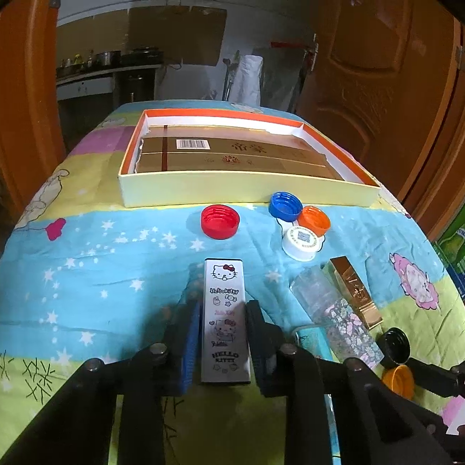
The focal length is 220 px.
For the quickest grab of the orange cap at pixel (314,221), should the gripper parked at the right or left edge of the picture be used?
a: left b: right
b
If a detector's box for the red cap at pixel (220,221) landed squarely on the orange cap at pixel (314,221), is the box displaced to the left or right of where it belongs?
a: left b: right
b
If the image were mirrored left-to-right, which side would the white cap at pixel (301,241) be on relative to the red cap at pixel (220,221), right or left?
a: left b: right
a
